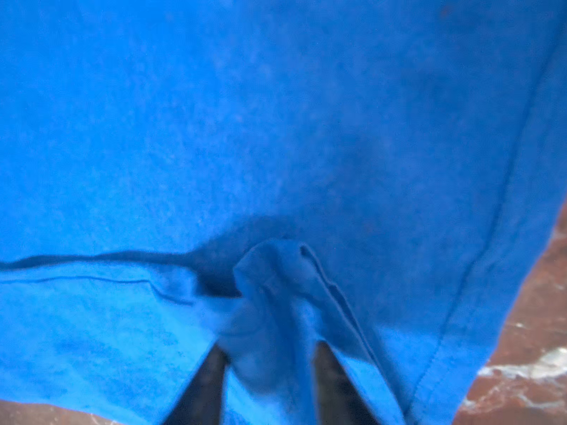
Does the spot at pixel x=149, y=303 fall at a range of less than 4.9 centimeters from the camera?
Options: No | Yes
No

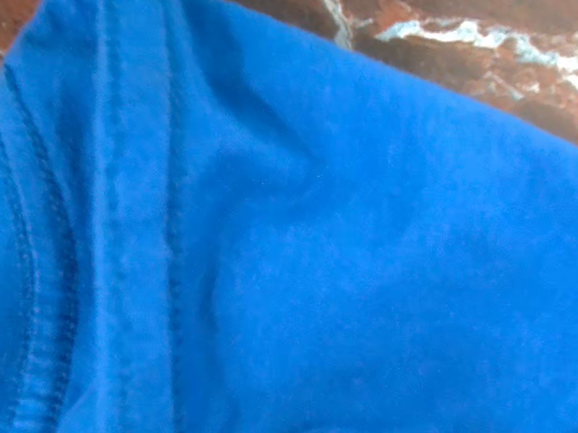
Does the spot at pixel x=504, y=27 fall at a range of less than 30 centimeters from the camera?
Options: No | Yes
Yes

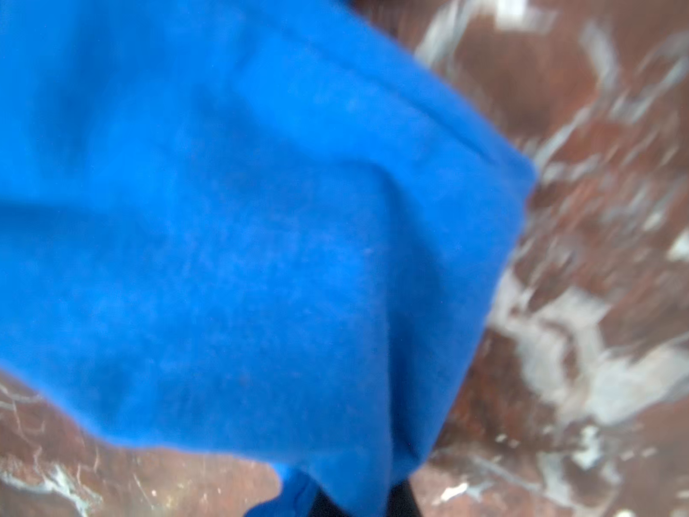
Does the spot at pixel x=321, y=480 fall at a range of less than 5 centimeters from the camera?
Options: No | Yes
No

